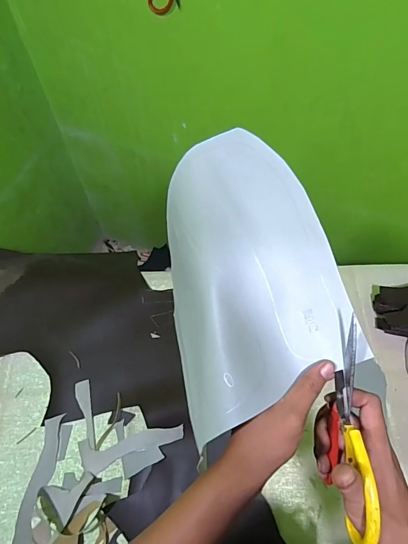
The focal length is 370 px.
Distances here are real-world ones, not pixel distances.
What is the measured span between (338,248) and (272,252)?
89.3 centimetres

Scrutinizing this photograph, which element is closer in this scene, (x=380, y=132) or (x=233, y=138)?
(x=233, y=138)

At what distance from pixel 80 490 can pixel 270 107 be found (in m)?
0.973

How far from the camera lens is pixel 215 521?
317 mm

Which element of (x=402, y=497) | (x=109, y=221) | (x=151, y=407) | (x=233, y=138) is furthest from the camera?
(x=109, y=221)

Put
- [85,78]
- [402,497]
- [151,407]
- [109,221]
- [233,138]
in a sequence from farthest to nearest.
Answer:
1. [109,221]
2. [85,78]
3. [151,407]
4. [233,138]
5. [402,497]

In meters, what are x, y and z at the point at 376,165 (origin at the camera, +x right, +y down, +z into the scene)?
(0.455, -0.279, 0.981)

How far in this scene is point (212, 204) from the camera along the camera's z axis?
0.390m

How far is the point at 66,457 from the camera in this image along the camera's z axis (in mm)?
690

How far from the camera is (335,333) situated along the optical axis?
13.93 inches

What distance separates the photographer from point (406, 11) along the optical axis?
2.458ft

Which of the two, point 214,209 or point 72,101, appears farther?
point 72,101

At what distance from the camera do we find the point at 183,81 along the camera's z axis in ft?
3.235

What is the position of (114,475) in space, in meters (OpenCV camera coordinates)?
(-0.167, 0.380, 0.672)

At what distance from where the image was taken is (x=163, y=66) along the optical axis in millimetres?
964

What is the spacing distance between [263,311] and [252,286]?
2.7cm

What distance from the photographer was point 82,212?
60.00 inches

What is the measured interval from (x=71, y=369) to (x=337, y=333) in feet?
1.948

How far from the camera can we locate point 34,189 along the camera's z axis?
1241mm

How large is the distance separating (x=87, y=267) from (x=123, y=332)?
7.54 inches

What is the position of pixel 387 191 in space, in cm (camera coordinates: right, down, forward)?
(50.1, -21.9, 101.2)

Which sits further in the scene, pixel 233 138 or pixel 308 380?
pixel 233 138
